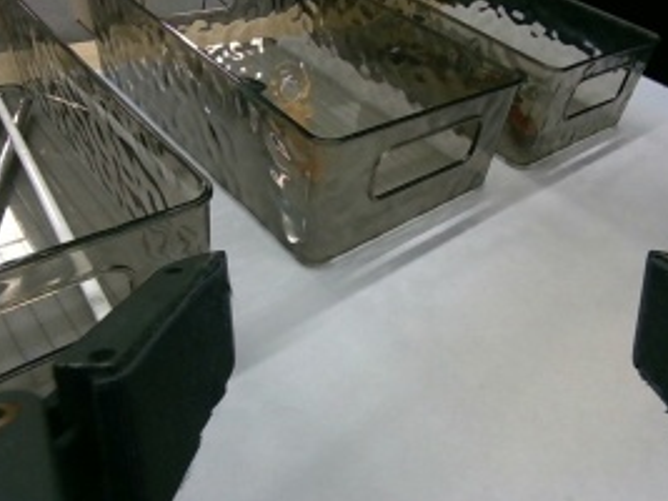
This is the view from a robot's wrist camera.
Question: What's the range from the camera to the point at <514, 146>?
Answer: Approximately 37.1 cm

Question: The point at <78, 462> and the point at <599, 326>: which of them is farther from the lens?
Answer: The point at <599, 326>

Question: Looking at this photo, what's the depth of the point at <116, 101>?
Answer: Approximately 24.1 cm

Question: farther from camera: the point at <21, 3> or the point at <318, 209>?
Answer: The point at <21, 3>

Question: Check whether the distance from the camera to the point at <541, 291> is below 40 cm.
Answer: Yes

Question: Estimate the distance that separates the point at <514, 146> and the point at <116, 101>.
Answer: Approximately 25.5 cm

